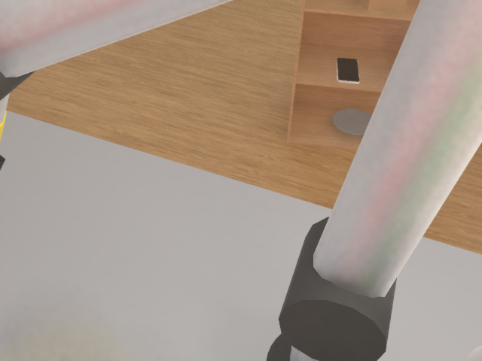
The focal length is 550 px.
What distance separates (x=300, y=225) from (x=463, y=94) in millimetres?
464

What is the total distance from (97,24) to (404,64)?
0.574 feet

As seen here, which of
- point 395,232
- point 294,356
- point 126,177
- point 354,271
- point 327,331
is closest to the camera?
point 395,232

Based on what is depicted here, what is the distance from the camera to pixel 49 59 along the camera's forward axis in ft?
1.171

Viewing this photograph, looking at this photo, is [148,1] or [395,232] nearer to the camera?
[148,1]

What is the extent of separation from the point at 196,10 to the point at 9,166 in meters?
0.579

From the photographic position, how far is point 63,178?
776mm

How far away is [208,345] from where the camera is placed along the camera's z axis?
1.930ft

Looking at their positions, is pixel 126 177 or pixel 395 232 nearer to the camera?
pixel 395 232

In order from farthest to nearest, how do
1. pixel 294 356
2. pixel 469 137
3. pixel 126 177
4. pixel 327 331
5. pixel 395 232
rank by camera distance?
pixel 126 177
pixel 294 356
pixel 327 331
pixel 395 232
pixel 469 137

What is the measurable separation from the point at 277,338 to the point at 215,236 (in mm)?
185

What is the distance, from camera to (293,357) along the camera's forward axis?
1.672 feet

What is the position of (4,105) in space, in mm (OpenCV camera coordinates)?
(-190, -60, 437)

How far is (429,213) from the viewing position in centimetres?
34.1

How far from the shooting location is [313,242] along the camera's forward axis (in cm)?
45.1

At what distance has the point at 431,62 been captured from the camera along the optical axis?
273mm

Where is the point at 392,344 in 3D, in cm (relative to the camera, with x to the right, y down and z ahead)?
(16.5, 18.0, 59.6)

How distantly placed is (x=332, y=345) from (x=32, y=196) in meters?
0.493

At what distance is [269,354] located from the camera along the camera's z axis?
547mm

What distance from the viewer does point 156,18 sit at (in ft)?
1.017

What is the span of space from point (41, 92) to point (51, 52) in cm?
201.4

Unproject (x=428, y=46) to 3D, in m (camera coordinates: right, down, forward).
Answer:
(0.093, -0.067, 0.271)

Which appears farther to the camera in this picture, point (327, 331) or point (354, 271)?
point (327, 331)
